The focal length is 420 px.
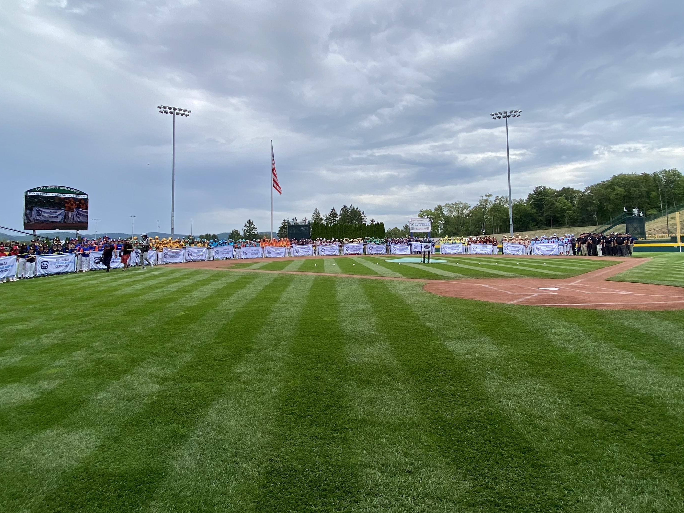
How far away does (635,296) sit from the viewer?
1145 cm

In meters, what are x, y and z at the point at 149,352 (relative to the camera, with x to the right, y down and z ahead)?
(-3.16, 1.55, 7.10)

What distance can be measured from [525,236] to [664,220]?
2053cm

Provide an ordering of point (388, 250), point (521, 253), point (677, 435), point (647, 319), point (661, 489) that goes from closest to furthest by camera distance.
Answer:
point (661, 489) → point (677, 435) → point (647, 319) → point (521, 253) → point (388, 250)

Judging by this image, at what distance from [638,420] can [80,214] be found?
5271cm

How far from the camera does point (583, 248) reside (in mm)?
35252

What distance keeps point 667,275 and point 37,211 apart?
52145mm

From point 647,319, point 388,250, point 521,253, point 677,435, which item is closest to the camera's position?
point 677,435

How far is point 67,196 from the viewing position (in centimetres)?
4508

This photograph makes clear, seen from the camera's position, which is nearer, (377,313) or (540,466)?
(540,466)

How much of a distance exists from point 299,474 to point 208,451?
0.96m

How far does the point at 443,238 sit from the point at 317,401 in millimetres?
56723

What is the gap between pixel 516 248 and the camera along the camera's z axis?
39.3 metres

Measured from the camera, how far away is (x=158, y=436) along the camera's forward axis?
14.3ft

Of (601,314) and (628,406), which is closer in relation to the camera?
(628,406)

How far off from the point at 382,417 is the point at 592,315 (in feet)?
21.3

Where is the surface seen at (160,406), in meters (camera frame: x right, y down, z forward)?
(-2.09, 1.71, 5.04)

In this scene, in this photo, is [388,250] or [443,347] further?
[388,250]

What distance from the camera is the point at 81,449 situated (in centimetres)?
419

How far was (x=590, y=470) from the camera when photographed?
3.55 metres

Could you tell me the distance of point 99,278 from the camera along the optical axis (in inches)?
753

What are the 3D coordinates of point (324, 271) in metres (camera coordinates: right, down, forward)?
(-0.86, 0.70, 21.47)

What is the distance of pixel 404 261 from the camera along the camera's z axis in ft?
100
